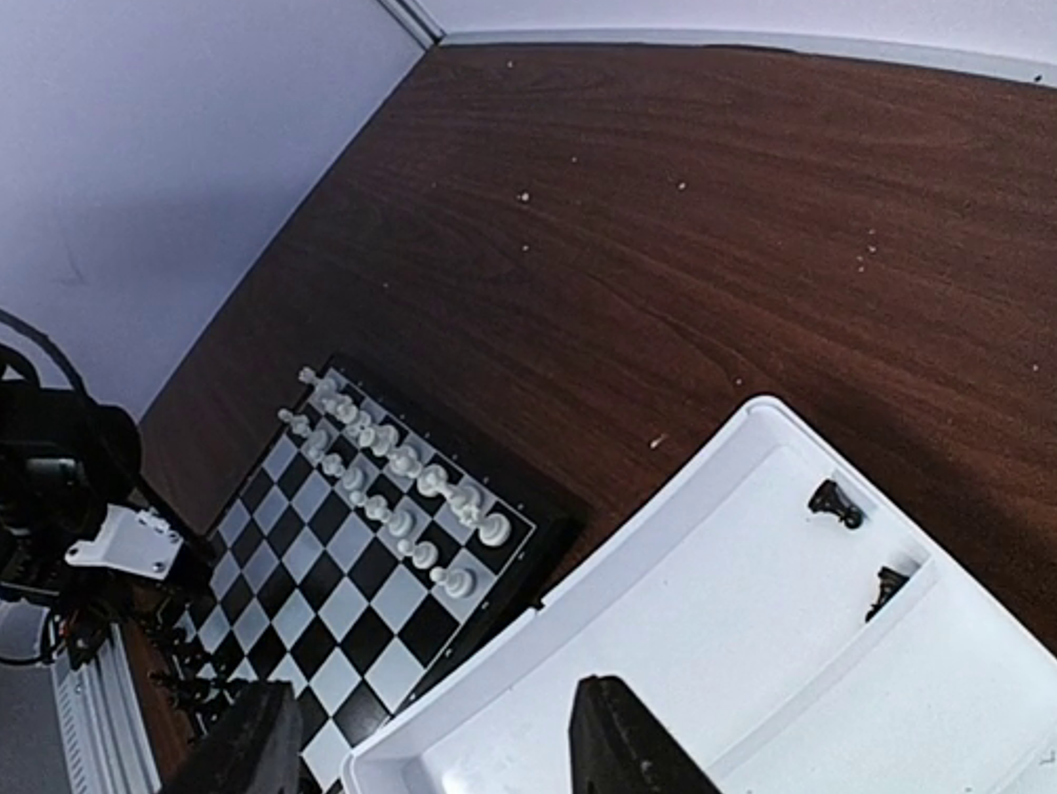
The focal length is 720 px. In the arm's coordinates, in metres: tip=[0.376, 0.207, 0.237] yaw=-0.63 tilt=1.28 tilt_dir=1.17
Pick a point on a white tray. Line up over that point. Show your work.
White tray: at (925, 723)
Going straight down, the gripper lands at: (782, 787)
Gap right in the image ~ 0.060 m
Gap up in the image ~ 0.006 m
Image right, in the arm's axes = (cos(yaw), sin(yaw)) = (cos(-0.63), sin(-0.63)) = (0.808, -0.589)
Image up, in the arm's axes = (-sin(yaw), cos(yaw)) = (0.589, 0.808)
Move = gap right * image right + gap up * image up = 0.060 * (0.808, -0.589) + 0.006 * (0.589, 0.808) = (0.052, -0.030) m
Target = tip + move = (0.376, 0.207) + (0.052, -0.030) = (0.428, 0.177) m
Distance to move = sqrt(0.052**2 + (-0.030)**2) = 0.060 m
Lined up before moving (within 0.02 m)? 0.060 >= 0.02, so no
